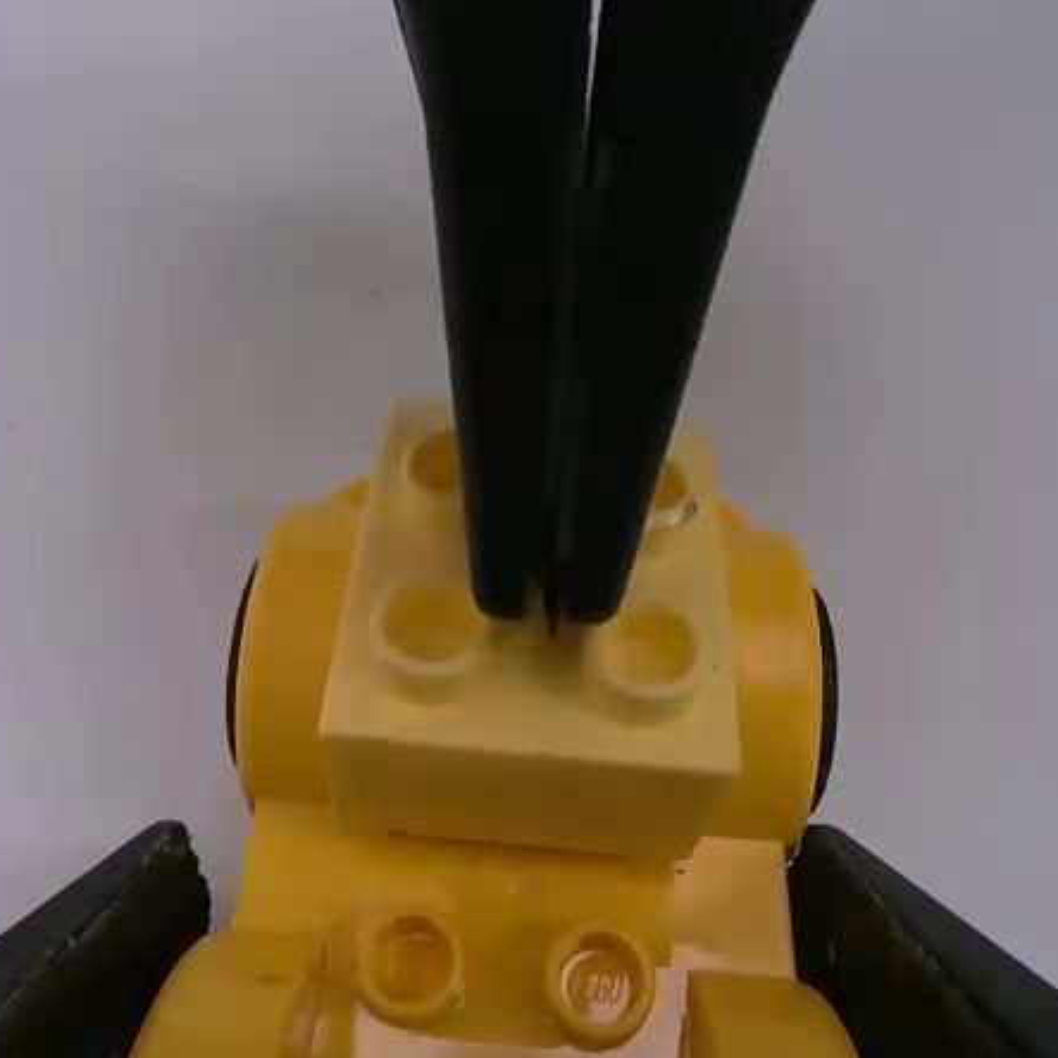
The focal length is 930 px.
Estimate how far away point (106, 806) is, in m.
0.112
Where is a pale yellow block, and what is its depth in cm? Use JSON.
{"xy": [525, 782], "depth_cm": 7.5}
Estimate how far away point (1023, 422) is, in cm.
14.7
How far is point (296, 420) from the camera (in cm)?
14.8
